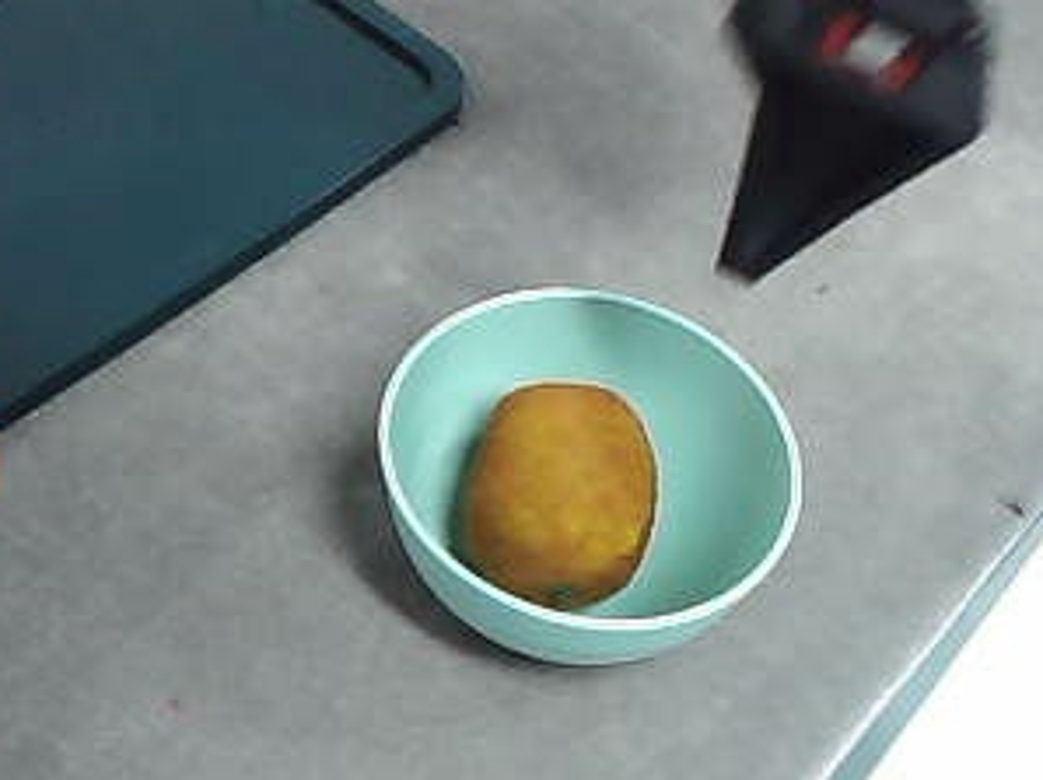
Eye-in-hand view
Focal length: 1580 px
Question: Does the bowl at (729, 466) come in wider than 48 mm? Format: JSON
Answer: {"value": true}

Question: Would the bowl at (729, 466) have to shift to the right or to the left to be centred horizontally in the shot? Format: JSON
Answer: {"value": "left"}

